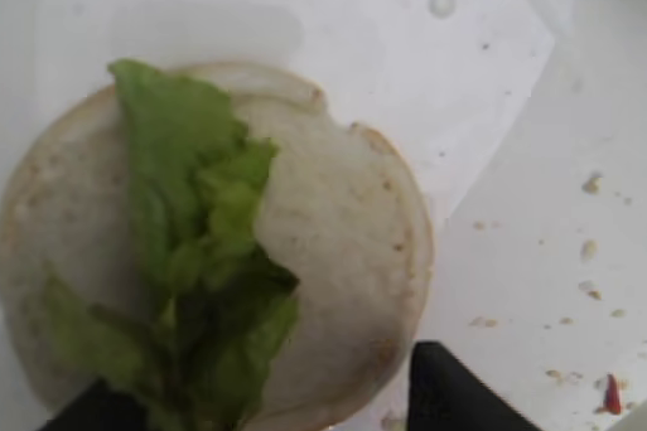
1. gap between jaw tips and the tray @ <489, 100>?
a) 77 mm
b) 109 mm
a
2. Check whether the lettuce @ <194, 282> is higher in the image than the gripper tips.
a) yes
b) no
a
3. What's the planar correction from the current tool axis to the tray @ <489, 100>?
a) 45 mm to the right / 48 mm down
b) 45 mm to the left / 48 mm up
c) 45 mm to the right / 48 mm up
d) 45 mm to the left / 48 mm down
c
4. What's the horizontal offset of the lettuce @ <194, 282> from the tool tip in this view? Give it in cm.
1.7 cm to the left.
